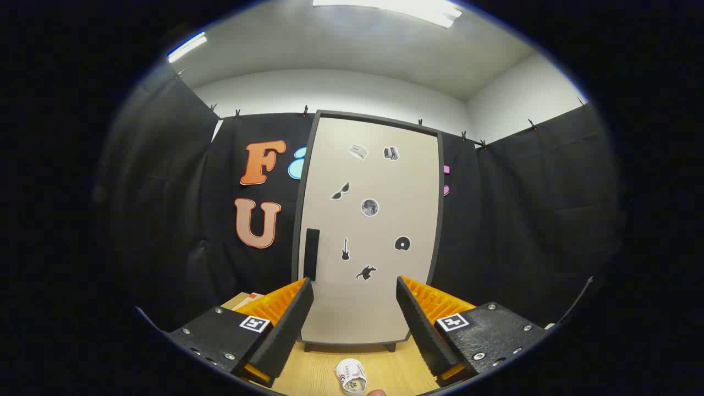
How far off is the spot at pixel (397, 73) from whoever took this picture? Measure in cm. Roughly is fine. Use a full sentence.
The z-distance from the camera to the spot at pixel (397, 73) is 138 centimetres.
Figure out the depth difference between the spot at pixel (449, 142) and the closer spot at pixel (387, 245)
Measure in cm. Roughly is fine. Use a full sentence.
Seen from the camera, the spot at pixel (449, 142) lies further off than the spot at pixel (387, 245) by about 72 centimetres.
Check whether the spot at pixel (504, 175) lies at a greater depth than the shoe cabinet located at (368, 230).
Yes.
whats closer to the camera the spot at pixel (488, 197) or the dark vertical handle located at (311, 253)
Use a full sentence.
Looking at the spot at pixel (488, 197) and the dark vertical handle located at (311, 253), what sits nearer the lens is the dark vertical handle located at (311, 253).
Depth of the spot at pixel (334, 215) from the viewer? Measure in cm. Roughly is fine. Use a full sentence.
As far as I can tell, the spot at pixel (334, 215) is 45 centimetres from the camera.
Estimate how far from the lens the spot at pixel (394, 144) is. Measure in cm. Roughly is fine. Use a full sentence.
The range from the camera to the spot at pixel (394, 144) is 48 centimetres.
